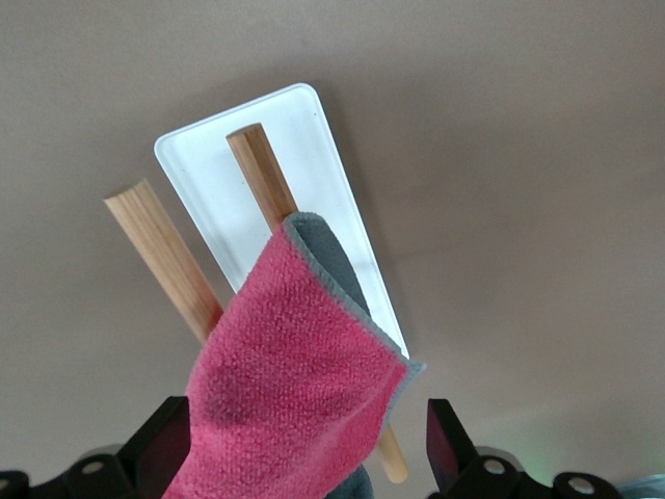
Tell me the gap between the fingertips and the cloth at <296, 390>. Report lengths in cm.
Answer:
Something like 1.6 cm.
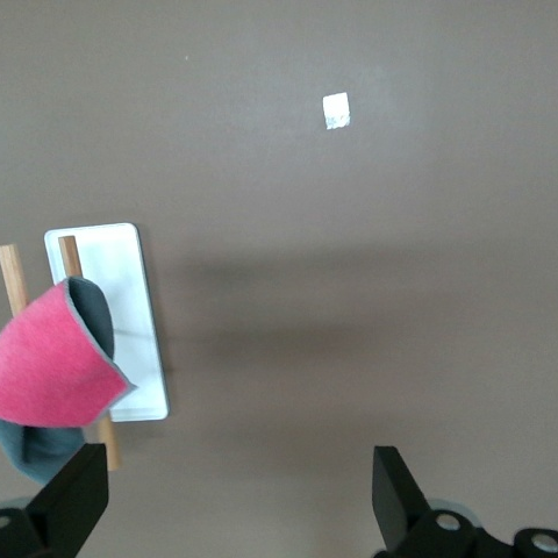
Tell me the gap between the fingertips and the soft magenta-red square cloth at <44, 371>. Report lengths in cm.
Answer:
Something like 27.8 cm.
